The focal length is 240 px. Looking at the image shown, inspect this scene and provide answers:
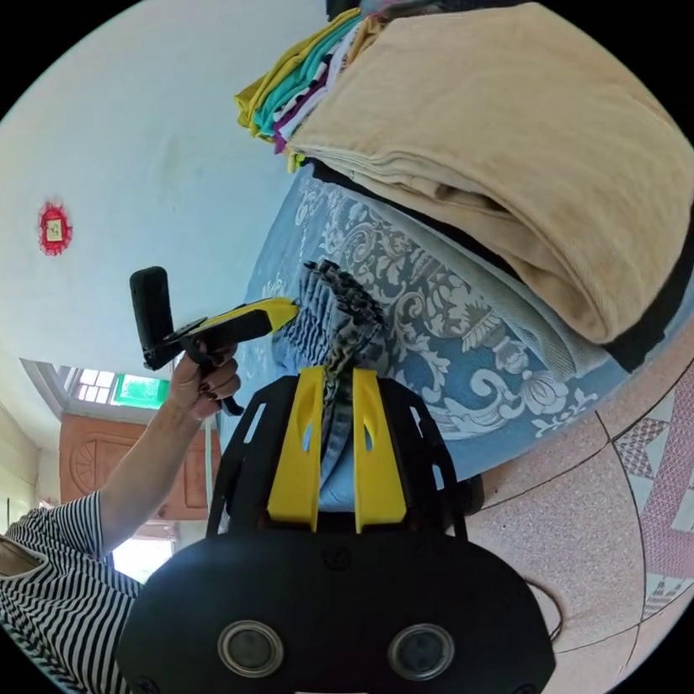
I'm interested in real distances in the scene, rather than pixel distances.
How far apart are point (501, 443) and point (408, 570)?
0.664 feet

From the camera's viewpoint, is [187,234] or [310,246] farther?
[187,234]

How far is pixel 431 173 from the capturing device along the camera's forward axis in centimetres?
10.2

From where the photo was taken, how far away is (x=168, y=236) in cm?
79.8

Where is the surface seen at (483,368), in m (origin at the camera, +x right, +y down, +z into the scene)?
(0.124, 0.017, 0.196)

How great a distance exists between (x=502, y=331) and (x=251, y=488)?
21.5cm

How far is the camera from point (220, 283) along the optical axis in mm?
1135

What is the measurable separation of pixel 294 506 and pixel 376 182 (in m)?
0.220

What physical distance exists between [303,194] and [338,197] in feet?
0.982

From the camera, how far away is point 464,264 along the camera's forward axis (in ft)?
0.640

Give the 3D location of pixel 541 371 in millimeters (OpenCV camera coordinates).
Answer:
(158, 15, 156)

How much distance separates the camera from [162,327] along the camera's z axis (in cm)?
22.3

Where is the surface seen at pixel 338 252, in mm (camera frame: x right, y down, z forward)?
(-16, -185, 446)

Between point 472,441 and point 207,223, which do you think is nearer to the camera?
point 472,441

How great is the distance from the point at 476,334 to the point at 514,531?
0.791 metres

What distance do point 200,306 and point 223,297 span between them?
0.483ft

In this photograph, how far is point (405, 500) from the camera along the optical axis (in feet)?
0.194

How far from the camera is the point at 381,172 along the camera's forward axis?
14.8 centimetres

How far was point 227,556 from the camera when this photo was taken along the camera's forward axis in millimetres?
36

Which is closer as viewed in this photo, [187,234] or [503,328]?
[503,328]

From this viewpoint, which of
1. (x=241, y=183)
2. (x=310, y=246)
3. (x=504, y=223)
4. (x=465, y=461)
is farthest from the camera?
(x=241, y=183)

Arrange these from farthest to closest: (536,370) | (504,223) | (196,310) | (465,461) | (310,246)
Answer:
1. (196,310)
2. (310,246)
3. (465,461)
4. (536,370)
5. (504,223)

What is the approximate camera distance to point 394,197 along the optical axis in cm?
15.9
